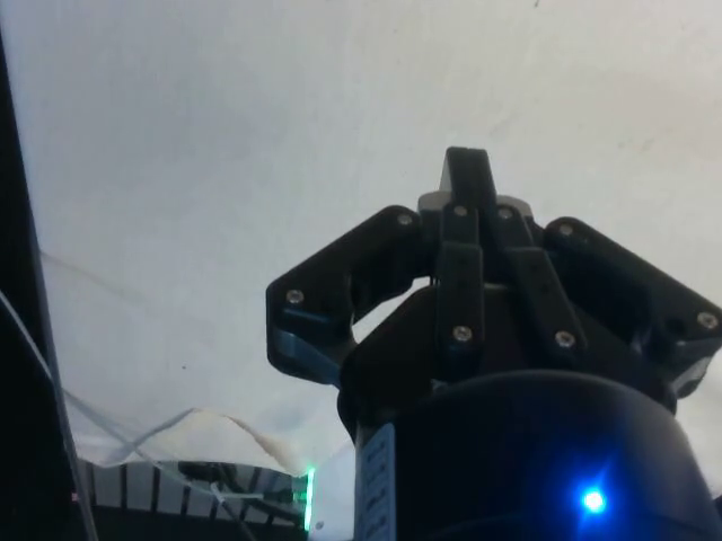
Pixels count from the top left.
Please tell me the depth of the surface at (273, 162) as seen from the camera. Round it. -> 47 cm.
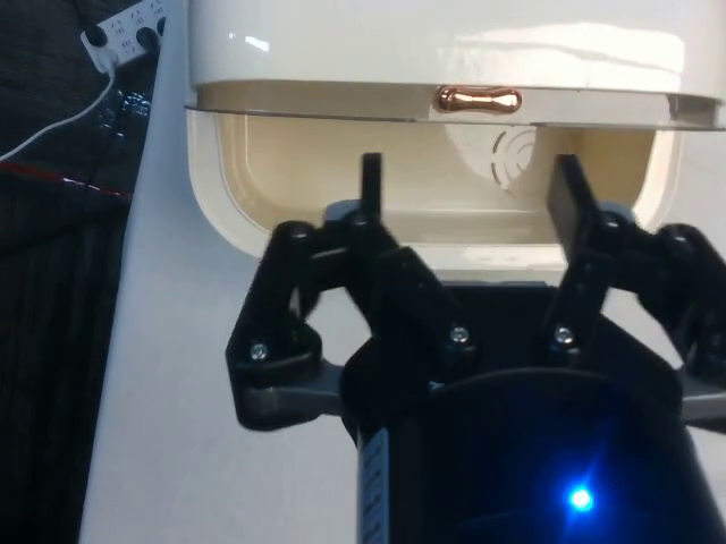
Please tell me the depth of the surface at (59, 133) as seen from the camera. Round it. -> 138 cm.
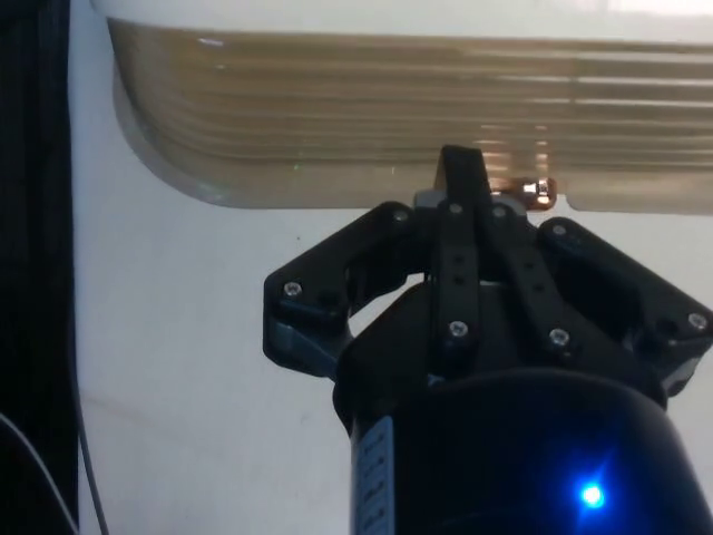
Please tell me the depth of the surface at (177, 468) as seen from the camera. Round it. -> 73 cm.
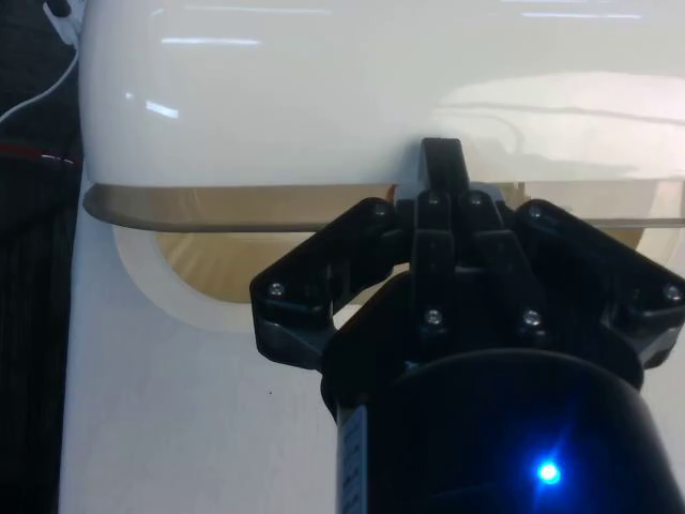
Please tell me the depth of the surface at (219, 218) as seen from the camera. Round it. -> 27 cm.
